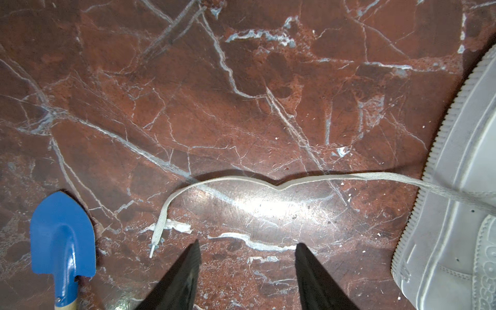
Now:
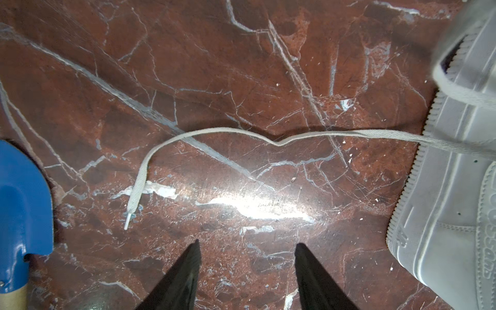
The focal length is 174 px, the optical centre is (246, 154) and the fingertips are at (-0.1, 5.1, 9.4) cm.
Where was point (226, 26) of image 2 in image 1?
[230, 95]
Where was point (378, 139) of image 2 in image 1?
[376, 180]
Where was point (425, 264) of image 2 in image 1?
[426, 302]
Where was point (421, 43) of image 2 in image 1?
[416, 94]
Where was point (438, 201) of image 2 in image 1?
[438, 243]
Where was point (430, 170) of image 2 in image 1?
[430, 212]
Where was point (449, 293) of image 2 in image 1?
out of view
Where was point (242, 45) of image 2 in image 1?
[244, 109]
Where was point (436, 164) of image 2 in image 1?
[435, 207]
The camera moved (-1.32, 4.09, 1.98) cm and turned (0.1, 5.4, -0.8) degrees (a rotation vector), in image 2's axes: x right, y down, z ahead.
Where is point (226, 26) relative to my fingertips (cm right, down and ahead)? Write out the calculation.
Same point in image 1: (230, 95)
Lens distortion: small
With the camera's turn undone = (230, 95) rotated by (-0.1, -5.4, 0.8) degrees = (214, 94)
Shift in y = 94 - 26 = 68 px
Pixels from centre = 94 - 154 = -60 px
Depth = (focal length * move down - pixels from centre * move ahead) / shift = (174 * 4.09 - (-60) * 1.98) / 68 = (711.66 - (-118.8)) / 68 = 830.46 / 68 = 12.2 cm
Right of the camera ~ -1.4 cm
Down from the camera ~ -8.4 cm
Offset = (right, down, depth) - fingertips = (-1.4, -8.4, 12.2) - (-0.1, 5.1, 9.4) = (-1.3, -13.5, 2.8) cm
If I closed now, would that point be between the fingertips? no
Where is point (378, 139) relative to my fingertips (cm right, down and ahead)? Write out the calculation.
Same point in image 1: (376, 180)
Lens distortion: small
With the camera's turn undone = (376, 180) rotated by (-0.1, -5.4, 0.8) degrees = (352, 180)
Shift in y = 180 - 139 = 41 px
Pixels from centre = 180 - 154 = 26 px
Depth = (focal length * move down - pixels from centre * move ahead) / shift = (174 * 4.09 - 26 * 1.98) / 41 = (711.66 - 51.48) / 41 = 660.18 / 41 = 16.1 cm
Right of the camera = (x - centre x) * depth / focal length = (378 - 246) * 16.1 / 174 = 12.2 cm
Down from the camera = (y - centre y) * depth / focal length = (139 - 154) * 16.1 / 174 = -1.4 cm
Offset = (right, down, depth) - fingertips = (12.2, -1.4, 16.1) - (-0.1, 5.1, 9.4) = (12.3, -6.5, 6.7) cm
If I closed now, would that point be between the fingertips? no
